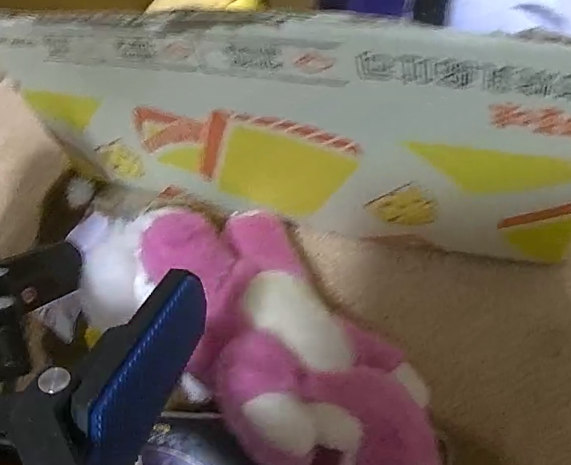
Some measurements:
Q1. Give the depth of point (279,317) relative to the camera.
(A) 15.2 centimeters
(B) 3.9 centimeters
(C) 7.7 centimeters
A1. A

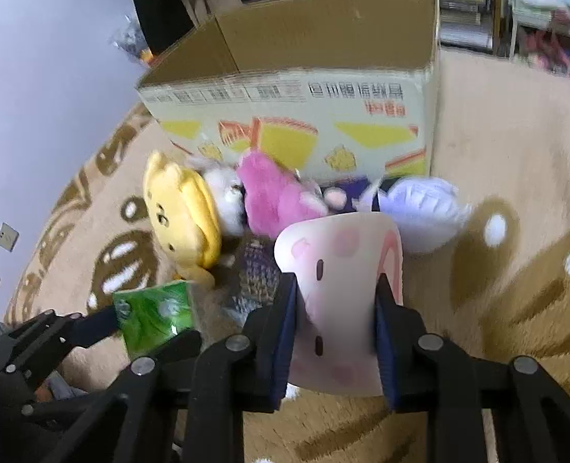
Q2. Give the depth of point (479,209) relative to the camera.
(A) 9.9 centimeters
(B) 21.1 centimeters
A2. B

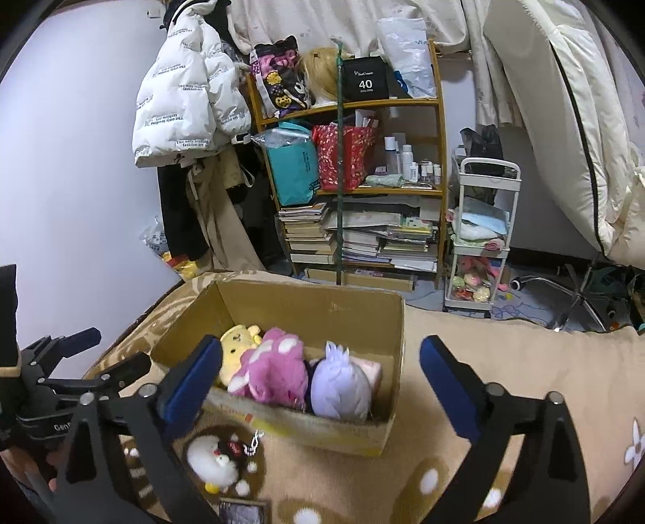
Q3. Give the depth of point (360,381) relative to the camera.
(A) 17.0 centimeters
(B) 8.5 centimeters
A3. A

